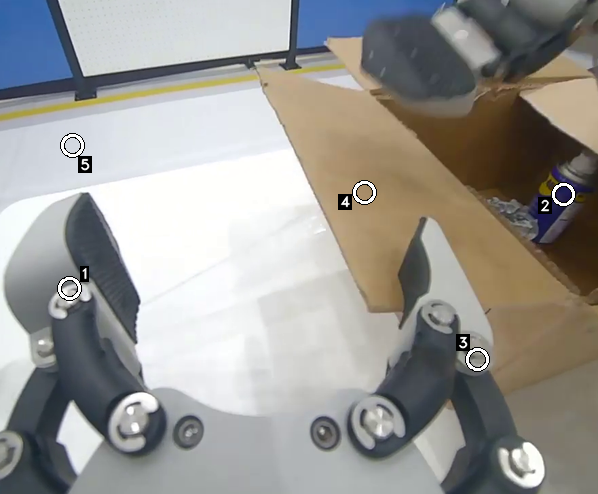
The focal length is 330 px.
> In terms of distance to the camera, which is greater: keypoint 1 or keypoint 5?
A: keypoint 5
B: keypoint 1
A: keypoint 5
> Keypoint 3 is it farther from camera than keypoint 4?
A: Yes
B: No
B: No
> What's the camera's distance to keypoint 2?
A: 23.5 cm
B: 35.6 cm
B: 35.6 cm
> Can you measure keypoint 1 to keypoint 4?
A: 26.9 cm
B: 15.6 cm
B: 15.6 cm
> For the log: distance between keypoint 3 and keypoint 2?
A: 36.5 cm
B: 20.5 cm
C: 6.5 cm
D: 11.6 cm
A: 36.5 cm
